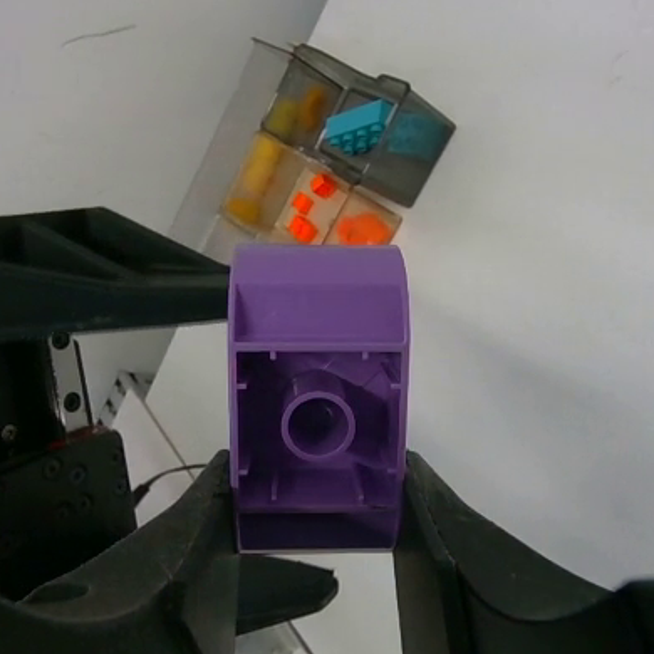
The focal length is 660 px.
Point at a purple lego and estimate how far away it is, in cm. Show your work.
Location: (317, 317)
Endpoints: (318, 249), (318, 549)
Apparent size = 549 − 249 = 300 px
Real size ≈ 5.9 cm
Distance = focal length × real size ÷ apparent size = 660 × 5.9 ÷ 300 = 13.0 cm
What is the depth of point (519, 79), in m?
0.473
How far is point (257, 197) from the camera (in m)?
0.638
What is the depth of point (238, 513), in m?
0.125
